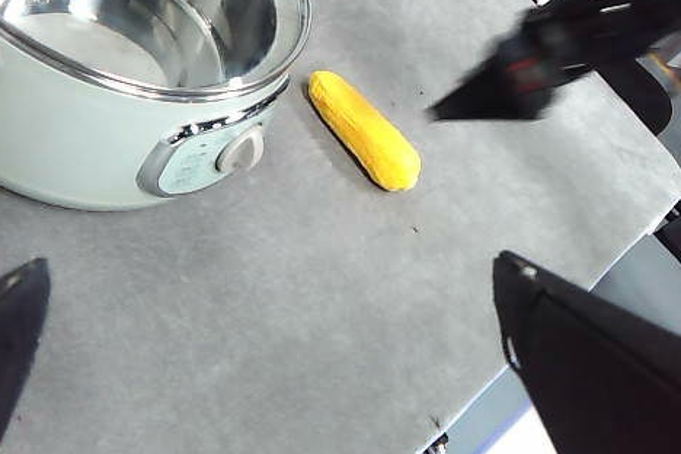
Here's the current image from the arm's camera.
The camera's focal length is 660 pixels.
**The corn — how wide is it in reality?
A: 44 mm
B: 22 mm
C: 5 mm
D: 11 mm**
A: 44 mm

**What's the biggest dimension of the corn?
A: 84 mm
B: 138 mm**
B: 138 mm

